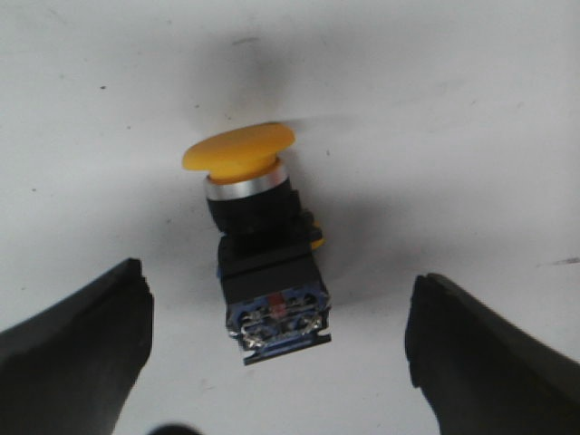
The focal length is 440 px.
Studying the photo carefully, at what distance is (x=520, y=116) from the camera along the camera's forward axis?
0.568 ft

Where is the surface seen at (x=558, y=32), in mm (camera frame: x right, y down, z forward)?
(100, -62, 168)

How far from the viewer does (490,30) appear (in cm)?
16.5

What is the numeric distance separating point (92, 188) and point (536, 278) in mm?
182

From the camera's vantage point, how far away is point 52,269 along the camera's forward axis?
0.168 meters

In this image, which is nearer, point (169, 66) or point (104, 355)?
point (104, 355)

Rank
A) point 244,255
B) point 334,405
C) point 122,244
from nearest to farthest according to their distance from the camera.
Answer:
point 244,255, point 122,244, point 334,405

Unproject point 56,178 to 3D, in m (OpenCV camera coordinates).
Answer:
(-0.085, -0.007, 0.162)

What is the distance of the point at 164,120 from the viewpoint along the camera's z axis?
0.161 m

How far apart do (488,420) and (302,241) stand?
0.251 ft

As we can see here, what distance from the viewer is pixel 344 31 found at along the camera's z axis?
0.529 ft

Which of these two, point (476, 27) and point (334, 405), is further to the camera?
point (334, 405)

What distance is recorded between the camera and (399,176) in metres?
0.174

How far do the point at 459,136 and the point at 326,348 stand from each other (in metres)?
0.101

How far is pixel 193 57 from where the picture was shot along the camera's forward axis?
158mm

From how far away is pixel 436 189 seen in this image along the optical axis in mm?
176

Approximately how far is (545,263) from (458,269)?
0.123ft

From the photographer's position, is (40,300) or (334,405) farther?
(334,405)

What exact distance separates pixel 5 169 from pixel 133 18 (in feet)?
0.230

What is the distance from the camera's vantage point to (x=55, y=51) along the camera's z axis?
0.154 m

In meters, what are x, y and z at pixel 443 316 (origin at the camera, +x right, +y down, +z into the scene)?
(0.033, 0.026, 0.098)

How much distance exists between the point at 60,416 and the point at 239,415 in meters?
0.126

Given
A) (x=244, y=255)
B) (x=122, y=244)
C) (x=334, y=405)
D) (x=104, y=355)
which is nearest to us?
(x=104, y=355)
